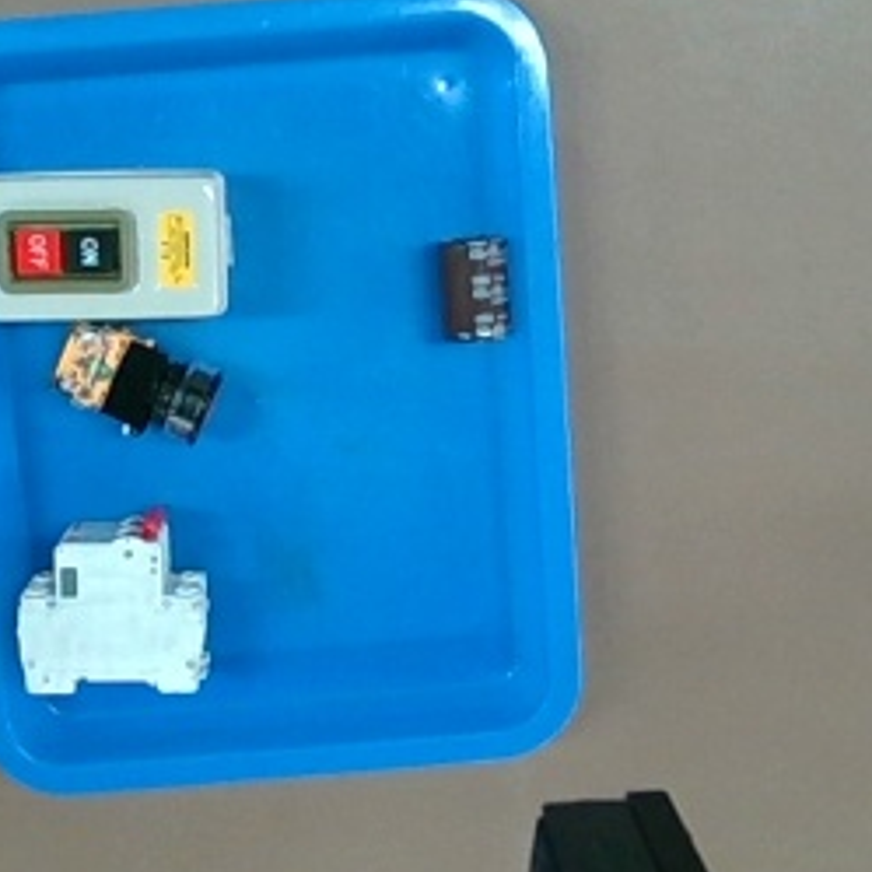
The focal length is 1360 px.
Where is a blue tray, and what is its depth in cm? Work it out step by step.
Location: (369, 502)
Opposite edges: (217, 3), (278, 775)
Size in the image = √((278 - 217)² + (775 - 3)²) = 774 px
Real size ≈ 33.3 cm
Depth = focal length × real size / size in the image = 1360 × 33.3 / 774 = 58.5 cm
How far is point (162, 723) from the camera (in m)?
0.611
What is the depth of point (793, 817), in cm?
63.7
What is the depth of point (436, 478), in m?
0.609
